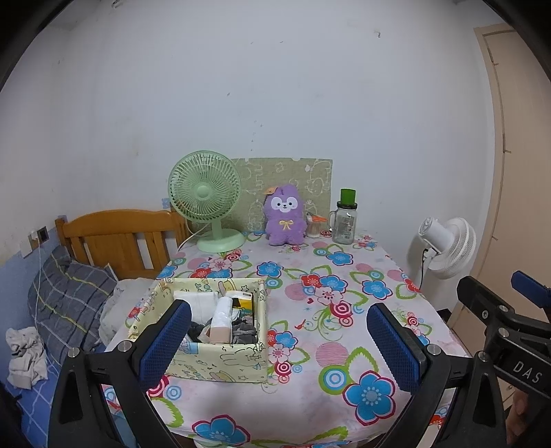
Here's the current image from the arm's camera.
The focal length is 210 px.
Does the surface at 177,226 or the surface at 318,403 sit farther from the camera?
The surface at 177,226.
Tell me the distance between the camera and the surface at 206,231. [millimeters]
825 millimeters.
I'm checking: the surface at 191,351 further than 130 millimeters from the camera? Return a boolean.
True
